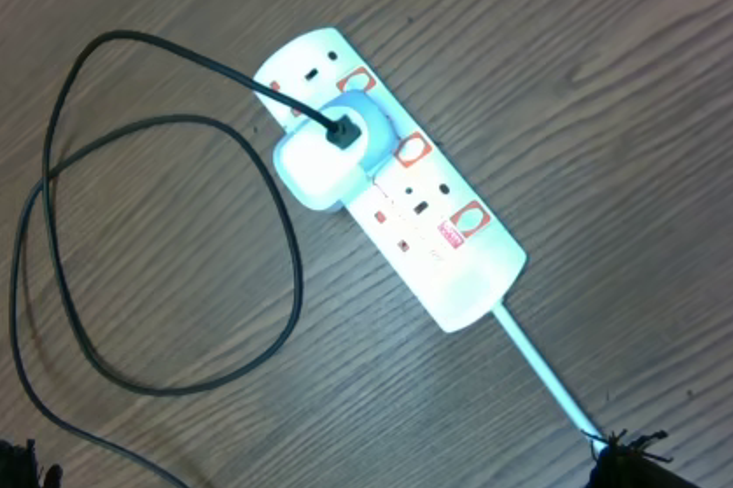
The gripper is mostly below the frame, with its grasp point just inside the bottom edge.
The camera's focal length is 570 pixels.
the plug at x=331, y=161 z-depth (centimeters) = 31.5
